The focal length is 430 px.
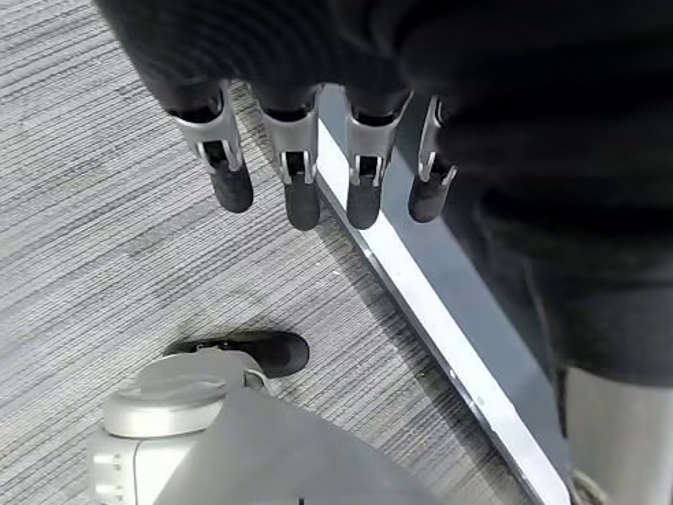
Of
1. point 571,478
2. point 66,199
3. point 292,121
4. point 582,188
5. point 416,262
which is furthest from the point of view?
point 66,199

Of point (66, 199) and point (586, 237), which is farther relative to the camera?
point (66, 199)

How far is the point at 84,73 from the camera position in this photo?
581 millimetres

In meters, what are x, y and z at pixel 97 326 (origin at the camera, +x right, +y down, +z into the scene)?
(-0.293, 0.092, 0.529)

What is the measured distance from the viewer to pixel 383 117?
148 mm

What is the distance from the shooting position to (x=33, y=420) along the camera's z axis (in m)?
0.495

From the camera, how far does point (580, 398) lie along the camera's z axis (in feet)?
0.228

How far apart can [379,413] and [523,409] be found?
19.2 cm

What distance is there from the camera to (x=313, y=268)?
0.603 meters

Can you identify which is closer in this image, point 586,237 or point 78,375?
point 586,237

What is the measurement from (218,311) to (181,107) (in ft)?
1.546

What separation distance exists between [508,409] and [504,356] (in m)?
0.063

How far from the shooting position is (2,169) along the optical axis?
0.538 metres

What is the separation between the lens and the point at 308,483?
0.123m

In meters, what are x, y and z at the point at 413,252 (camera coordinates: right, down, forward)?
(0.090, 0.001, 0.496)

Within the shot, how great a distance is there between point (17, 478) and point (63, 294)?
219 mm

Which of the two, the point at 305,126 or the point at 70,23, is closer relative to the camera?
the point at 305,126

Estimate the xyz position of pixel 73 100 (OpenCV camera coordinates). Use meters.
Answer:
(-0.327, -0.186, 0.572)

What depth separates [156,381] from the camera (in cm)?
26.4

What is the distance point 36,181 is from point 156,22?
57.9cm

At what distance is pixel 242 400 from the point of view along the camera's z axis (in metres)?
0.211

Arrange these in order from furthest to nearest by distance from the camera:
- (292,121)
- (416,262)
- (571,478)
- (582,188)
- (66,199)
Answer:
(66,199)
(416,262)
(292,121)
(571,478)
(582,188)

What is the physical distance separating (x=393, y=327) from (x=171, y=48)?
22.31 inches
